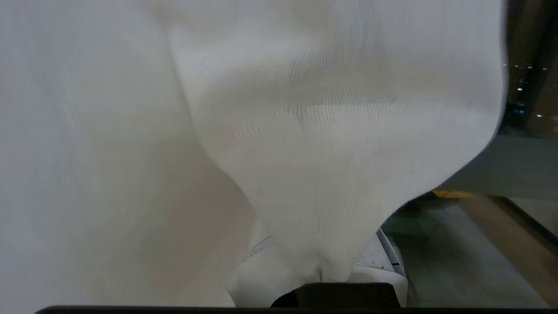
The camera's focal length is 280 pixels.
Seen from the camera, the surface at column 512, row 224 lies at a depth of 160.1cm.
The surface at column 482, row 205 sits 167.8cm from the camera.
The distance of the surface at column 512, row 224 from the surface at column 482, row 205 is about 16.8cm.
